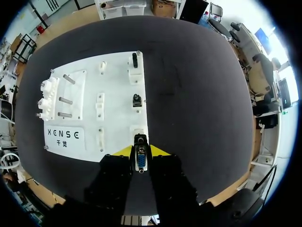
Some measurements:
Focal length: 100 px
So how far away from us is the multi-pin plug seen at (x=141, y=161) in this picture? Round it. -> Roughly 4 inches.
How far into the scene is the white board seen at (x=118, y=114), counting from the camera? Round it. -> Estimated at 8 inches.
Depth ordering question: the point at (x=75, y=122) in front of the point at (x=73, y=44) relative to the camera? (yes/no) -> Yes
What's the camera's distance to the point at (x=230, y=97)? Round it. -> Its depth is about 9 inches.
